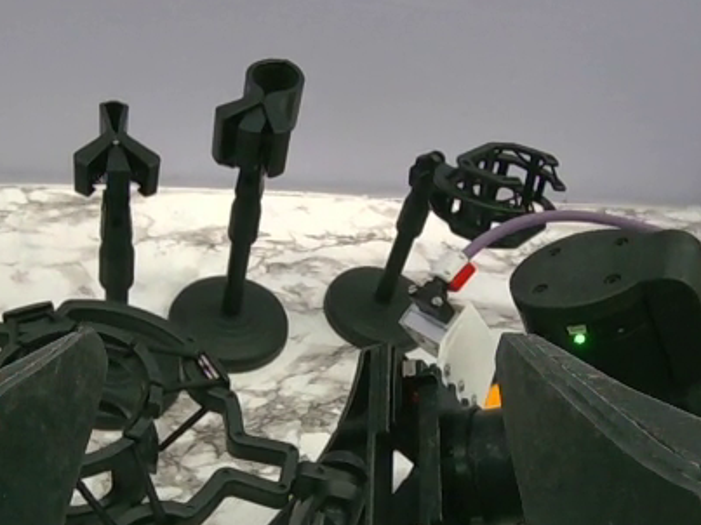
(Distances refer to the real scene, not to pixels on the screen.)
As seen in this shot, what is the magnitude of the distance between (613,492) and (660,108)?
2.906 ft

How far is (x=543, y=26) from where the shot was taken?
74.7 centimetres

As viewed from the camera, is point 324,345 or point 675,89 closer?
point 324,345

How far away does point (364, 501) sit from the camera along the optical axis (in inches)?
11.41

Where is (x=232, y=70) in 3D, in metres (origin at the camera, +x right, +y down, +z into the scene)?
(-0.121, -0.197, 0.695)

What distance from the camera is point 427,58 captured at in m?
0.740

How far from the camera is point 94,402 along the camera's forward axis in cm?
14.2

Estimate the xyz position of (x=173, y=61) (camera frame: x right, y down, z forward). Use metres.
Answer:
(-0.177, -0.200, 0.674)

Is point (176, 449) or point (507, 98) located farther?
point (507, 98)

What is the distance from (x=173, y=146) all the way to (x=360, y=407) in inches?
19.68

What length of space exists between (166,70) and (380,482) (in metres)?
0.520

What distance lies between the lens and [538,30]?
749 mm

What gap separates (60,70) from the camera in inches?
25.69

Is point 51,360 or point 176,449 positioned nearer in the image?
point 51,360

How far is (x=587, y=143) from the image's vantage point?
0.879 meters

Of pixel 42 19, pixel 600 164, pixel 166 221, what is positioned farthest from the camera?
pixel 600 164

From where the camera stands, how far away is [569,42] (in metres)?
0.769

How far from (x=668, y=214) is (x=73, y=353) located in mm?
987

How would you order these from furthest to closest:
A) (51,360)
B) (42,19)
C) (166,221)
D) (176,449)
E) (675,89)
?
(675,89) > (166,221) > (42,19) > (176,449) > (51,360)

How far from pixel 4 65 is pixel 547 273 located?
57.8 cm

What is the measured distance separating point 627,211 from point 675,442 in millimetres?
938

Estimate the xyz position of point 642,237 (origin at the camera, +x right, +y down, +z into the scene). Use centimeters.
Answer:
(11.2, -1.0, 26.3)

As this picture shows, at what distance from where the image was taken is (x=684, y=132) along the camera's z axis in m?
0.908
